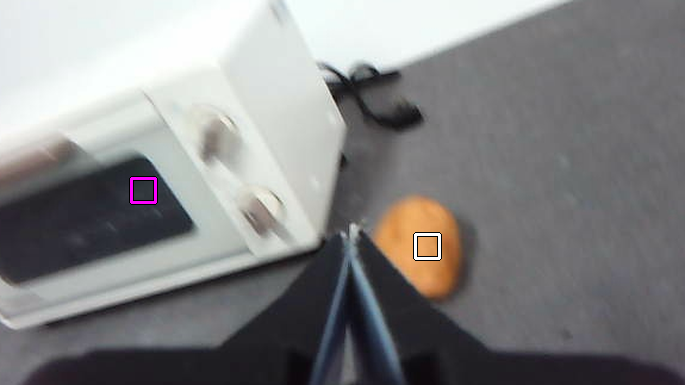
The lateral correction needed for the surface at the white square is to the right.
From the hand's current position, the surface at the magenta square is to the left.
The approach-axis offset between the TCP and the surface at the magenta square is twenty-nine centimetres.
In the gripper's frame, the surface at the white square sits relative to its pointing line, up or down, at thirteen centimetres down.
